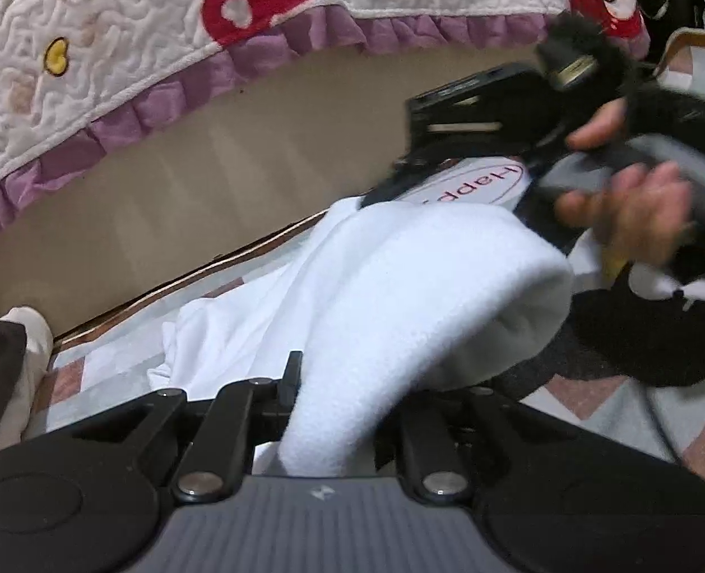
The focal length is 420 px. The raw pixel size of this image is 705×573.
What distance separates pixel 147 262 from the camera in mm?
461

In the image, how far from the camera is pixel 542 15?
0.450 metres

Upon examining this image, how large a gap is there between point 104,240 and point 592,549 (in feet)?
1.674

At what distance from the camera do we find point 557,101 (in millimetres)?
183

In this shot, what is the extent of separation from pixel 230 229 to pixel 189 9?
0.264 meters

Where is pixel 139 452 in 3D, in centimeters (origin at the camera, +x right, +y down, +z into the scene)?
(-3.8, 3.1, 6.4)

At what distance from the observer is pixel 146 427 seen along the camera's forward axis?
0.240 feet

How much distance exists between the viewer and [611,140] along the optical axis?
0.604 ft

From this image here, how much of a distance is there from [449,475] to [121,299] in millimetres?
505

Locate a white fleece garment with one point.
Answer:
(405,289)

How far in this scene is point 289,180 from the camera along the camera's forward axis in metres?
0.488

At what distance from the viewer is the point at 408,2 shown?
42.6cm

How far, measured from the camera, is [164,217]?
446mm

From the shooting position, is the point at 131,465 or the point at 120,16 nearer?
the point at 131,465

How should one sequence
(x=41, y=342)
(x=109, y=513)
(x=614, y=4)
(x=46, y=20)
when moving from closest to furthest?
(x=109, y=513), (x=46, y=20), (x=41, y=342), (x=614, y=4)

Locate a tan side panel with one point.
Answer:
[214, 188]

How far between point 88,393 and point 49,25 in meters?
0.391

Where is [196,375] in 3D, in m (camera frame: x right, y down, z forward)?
(-0.129, 0.076, 0.326)
